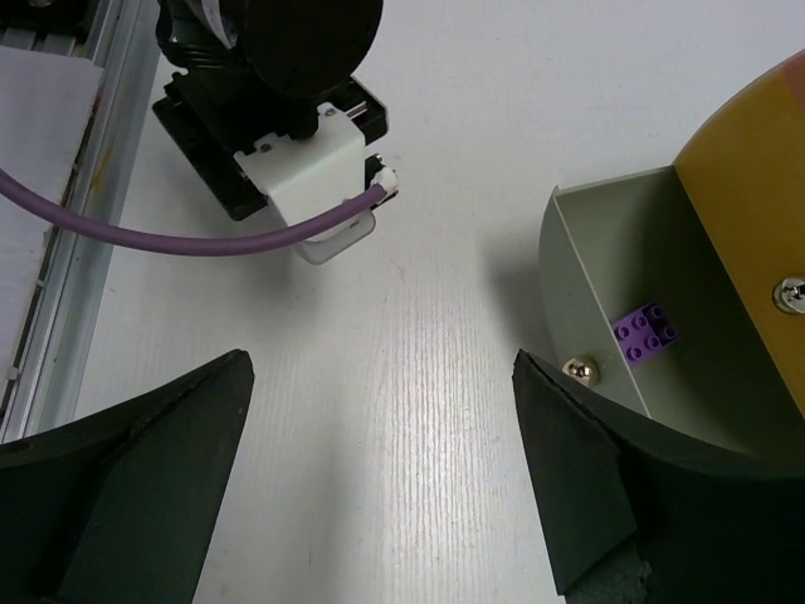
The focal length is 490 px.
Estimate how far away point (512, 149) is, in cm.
42.5
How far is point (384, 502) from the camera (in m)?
0.319
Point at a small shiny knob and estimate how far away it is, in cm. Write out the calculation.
Position in the image: (580, 368)
Edge pixels: (569, 360), (599, 379)
Span in the image = sqrt((599 - 569)^2 + (379 - 360)^2) = 36 px
Actual span: about 2.0 cm
Depth = focal length * actual span / span in the image = 490 * 2.0 / 36 = 27.2 cm
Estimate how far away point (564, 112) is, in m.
0.446
